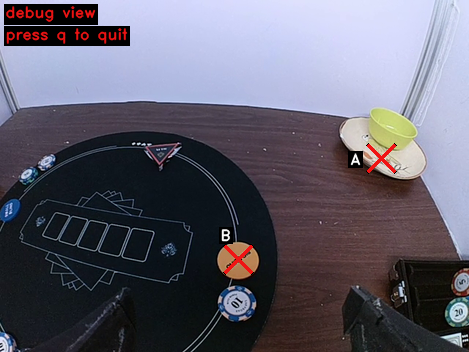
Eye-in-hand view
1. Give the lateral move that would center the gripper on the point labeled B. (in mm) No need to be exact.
Left: 2 mm.
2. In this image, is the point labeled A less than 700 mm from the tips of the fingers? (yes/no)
Yes.
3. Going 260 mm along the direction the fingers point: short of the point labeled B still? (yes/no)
No.
